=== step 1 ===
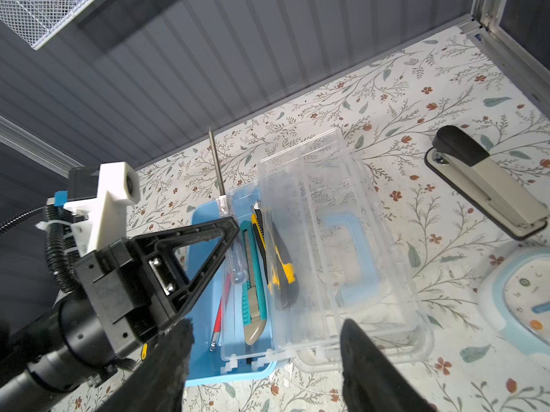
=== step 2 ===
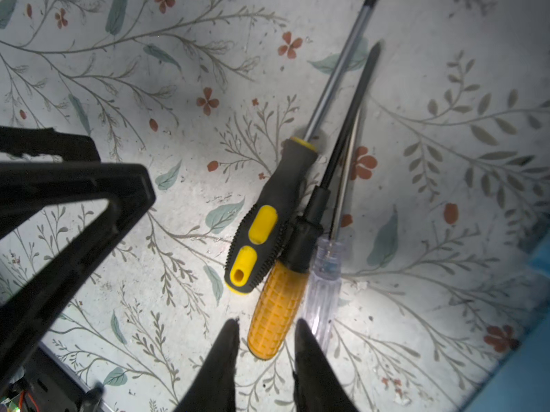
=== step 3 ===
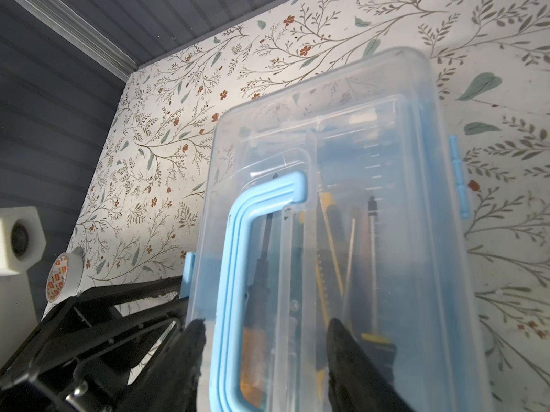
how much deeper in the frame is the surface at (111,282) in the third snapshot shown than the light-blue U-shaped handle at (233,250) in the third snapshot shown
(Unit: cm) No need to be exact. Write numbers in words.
Twenty-seven centimetres.
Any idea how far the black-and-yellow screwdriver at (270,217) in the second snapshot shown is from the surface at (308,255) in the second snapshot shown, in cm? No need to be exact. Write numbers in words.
Three centimetres.
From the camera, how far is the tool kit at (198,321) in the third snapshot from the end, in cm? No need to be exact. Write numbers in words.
Thirty-eight centimetres.
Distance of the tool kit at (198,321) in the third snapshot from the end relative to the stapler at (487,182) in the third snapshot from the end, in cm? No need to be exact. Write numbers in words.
Forty-four centimetres.
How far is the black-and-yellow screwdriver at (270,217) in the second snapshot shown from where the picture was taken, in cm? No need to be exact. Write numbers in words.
Twelve centimetres.
